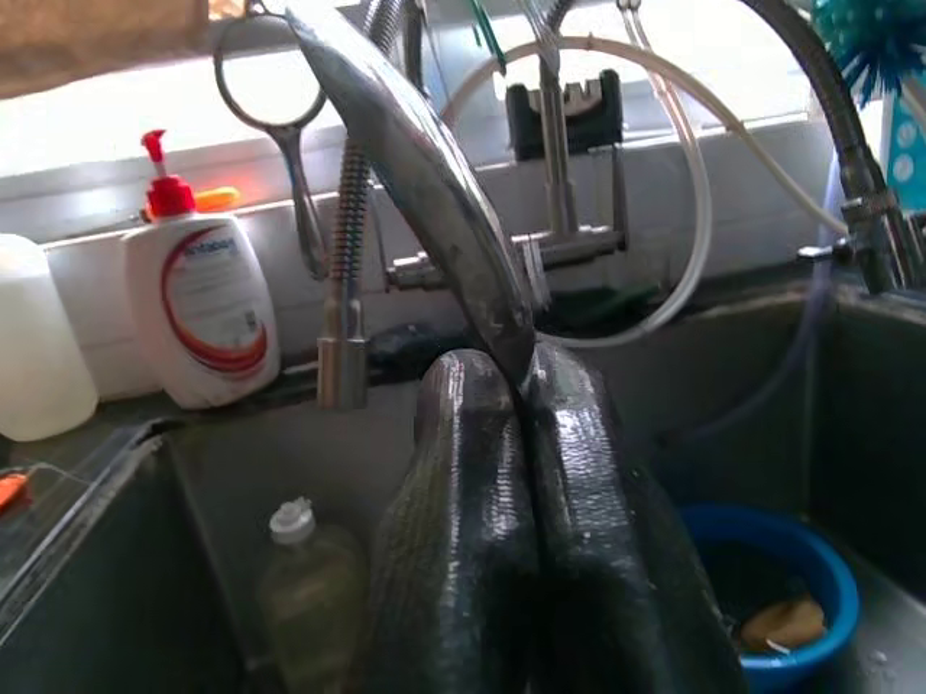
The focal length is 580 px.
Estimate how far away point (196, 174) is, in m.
0.468
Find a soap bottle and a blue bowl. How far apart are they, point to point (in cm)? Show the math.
Soap bottle: at (47, 383), depth ≈ 40.4 cm
Blue bowl: at (773, 534), depth ≈ 45.0 cm
Difference in the image plane ≈ 54.9 cm
Depth difference = 45.0 - 40.4 = 4.6 cm
Distance = √(difference in the image plane² + depth difference²) = √(54.9² + 4.6²) = 55.1 cm
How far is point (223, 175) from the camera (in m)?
0.469
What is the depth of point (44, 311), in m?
0.401
